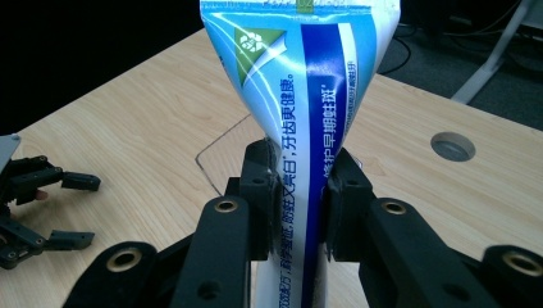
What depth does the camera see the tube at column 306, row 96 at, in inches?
3.0 inches
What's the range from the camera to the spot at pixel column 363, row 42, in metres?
0.077 metres
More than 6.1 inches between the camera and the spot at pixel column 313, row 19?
nope
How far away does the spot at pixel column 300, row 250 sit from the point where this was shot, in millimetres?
90 millimetres
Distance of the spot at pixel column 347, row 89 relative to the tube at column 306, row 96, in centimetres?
1.2 centimetres
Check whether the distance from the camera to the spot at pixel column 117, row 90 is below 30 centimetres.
nope
